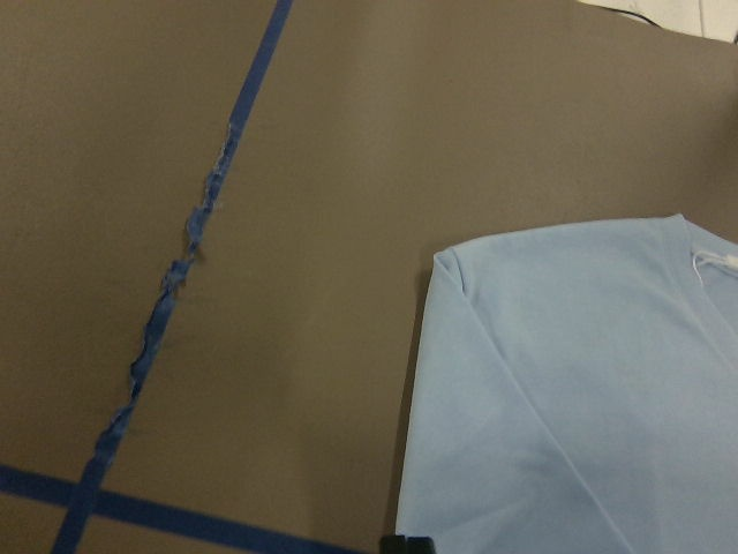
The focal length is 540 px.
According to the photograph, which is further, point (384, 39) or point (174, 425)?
point (384, 39)

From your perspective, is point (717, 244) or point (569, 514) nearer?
point (569, 514)

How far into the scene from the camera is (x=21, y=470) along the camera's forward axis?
22.9cm

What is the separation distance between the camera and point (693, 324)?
31.3cm

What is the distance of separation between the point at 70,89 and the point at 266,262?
0.504 feet

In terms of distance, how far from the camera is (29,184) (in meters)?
0.278

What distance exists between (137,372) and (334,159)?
158 mm

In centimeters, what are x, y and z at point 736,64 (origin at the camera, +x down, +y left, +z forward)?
(-16.7, -28.4, 41.2)

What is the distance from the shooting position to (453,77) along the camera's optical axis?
0.356 metres

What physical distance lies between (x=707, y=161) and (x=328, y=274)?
27.8 centimetres

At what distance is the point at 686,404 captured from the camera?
11.51 inches

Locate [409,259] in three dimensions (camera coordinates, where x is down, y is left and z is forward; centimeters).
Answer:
(-1.2, -2.2, 29.9)

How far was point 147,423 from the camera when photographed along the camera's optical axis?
24.4cm

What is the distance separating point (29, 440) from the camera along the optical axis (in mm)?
234

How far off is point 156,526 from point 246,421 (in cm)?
5.6

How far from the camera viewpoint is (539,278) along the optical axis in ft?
1.011

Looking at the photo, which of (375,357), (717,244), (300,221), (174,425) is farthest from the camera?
(717,244)

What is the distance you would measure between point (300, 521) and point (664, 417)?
19.8cm

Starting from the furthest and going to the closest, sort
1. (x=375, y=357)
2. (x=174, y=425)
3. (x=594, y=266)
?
1. (x=594, y=266)
2. (x=375, y=357)
3. (x=174, y=425)

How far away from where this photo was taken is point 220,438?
9.72 inches

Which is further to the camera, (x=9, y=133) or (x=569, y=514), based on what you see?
(x=9, y=133)

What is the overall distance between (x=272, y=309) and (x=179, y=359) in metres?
0.050

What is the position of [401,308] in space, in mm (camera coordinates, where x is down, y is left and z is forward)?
(15, -17, 286)
